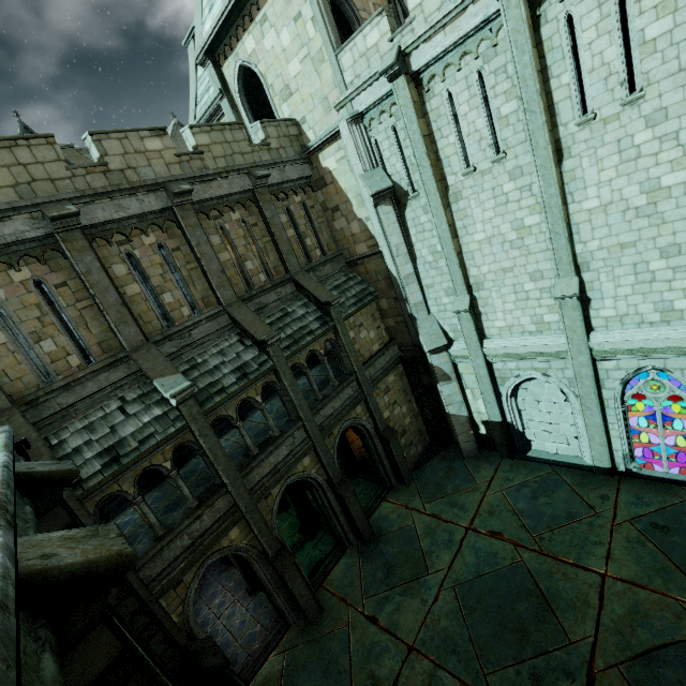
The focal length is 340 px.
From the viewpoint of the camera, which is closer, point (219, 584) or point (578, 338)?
point (578, 338)

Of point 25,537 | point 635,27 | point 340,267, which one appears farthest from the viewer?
point 340,267

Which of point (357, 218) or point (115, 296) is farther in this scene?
point (357, 218)

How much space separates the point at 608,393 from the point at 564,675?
7807mm

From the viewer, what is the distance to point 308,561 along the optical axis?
46.7 feet

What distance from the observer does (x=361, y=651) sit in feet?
33.8

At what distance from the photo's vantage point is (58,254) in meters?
8.89

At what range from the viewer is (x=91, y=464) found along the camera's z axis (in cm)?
817

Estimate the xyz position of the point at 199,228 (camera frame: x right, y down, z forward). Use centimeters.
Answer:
(-468, -373, 1122)

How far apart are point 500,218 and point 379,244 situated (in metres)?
4.79

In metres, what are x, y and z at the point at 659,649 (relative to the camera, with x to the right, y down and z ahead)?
(7.38, 7.13, 7.99)

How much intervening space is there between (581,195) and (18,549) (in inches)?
511

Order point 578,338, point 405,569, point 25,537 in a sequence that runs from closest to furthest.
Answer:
point 25,537
point 578,338
point 405,569

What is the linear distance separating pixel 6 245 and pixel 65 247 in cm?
110

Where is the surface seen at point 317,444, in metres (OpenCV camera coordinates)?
(-0.92, 3.69, 12.50)

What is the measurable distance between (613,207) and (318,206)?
10599 millimetres

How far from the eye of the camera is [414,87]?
1110 cm

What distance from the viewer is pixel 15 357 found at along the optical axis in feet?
26.9

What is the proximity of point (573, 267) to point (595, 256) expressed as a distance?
60 centimetres

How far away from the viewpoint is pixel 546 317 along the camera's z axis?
11.6m

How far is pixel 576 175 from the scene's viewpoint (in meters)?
9.62

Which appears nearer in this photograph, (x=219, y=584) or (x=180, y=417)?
(x=180, y=417)

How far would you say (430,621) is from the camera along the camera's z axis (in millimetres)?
10328
